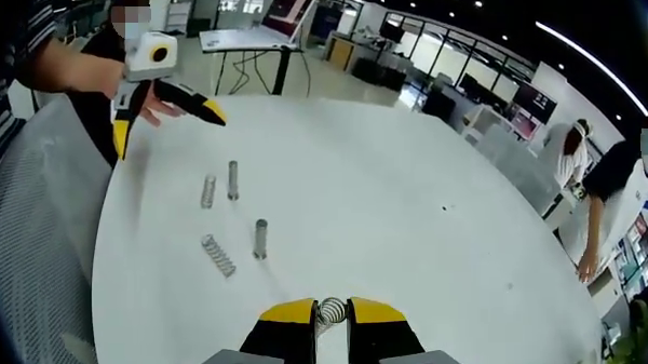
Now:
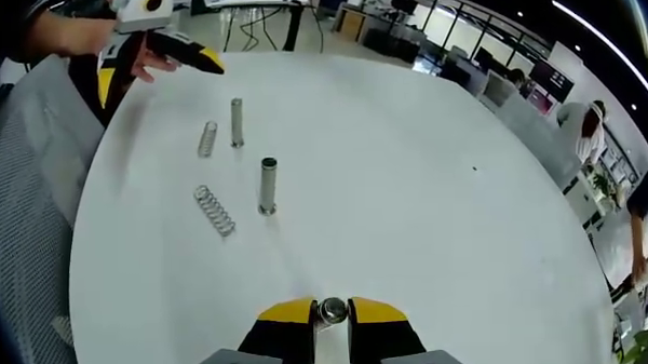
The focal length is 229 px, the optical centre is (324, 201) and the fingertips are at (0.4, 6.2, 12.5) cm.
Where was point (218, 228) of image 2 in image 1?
[222, 269]
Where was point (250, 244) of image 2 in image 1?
[247, 283]
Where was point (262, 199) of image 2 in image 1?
[256, 247]
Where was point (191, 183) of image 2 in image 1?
[196, 231]
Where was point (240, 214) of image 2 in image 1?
[238, 258]
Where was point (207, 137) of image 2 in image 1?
[208, 189]
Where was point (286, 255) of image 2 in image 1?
[276, 291]
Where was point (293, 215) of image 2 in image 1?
[281, 259]
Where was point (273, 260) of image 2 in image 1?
[266, 295]
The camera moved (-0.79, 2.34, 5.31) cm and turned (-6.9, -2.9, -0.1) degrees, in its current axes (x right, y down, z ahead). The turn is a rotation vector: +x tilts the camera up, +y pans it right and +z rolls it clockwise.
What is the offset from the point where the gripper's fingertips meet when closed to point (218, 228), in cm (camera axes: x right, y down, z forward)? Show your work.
In image 1: (222, 269)
Lens distortion: too large to triangulate
Estimated depth ≈ 17.9 cm
Right of the camera ≈ -9.0 cm
Down from the camera ≈ 2.3 cm
From the fingertips = (right, down, depth) - fingertips = (-9.0, 2.3, 17.9) - (0.4, 6.2, 12.5) = (-9.4, -3.9, 5.4) cm
Between the fingers? no
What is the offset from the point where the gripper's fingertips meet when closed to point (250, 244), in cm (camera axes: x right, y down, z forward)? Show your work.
In image 1: (247, 283)
Lens distortion: too large to triangulate
Estimated depth ≈ 17.8 cm
Right of the camera ≈ -6.1 cm
Down from the camera ≈ 3.6 cm
From the fingertips = (right, down, depth) - fingertips = (-6.1, 3.6, 17.8) - (0.4, 6.2, 12.5) = (-6.5, -2.6, 5.3) cm
Between the fingers? no
